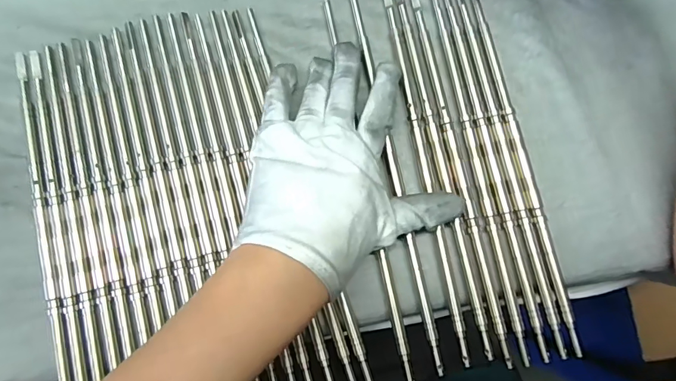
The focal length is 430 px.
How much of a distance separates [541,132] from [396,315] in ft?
0.525

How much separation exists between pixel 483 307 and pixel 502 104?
5.36 inches

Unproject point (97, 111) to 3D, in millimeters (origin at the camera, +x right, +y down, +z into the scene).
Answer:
(-164, -54, 285)

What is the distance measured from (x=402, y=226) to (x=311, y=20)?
0.529 ft

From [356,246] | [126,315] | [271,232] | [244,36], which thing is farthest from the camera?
[244,36]

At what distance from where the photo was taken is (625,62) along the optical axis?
12.52 inches

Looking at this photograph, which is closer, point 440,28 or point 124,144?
point 124,144

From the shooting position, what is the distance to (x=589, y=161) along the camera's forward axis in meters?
0.302

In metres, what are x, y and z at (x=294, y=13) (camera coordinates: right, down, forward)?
(-0.032, -0.128, 0.310)

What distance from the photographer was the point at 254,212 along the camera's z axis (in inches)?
9.14

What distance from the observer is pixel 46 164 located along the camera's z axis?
0.275 meters

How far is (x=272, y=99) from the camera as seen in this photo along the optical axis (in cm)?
27.3

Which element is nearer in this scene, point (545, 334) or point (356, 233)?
point (356, 233)

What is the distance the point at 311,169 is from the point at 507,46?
0.178 m

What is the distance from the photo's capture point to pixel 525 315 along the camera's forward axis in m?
0.282

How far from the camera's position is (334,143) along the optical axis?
258 millimetres

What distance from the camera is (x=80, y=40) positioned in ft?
0.961

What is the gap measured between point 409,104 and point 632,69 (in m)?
0.161

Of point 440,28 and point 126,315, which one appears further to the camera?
point 440,28

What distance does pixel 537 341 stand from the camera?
279mm

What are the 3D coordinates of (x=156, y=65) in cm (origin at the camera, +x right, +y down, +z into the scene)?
(-12.6, -8.7, 29.3)

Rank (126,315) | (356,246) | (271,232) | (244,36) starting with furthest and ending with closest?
1. (244,36)
2. (126,315)
3. (356,246)
4. (271,232)

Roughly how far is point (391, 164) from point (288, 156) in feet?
0.249
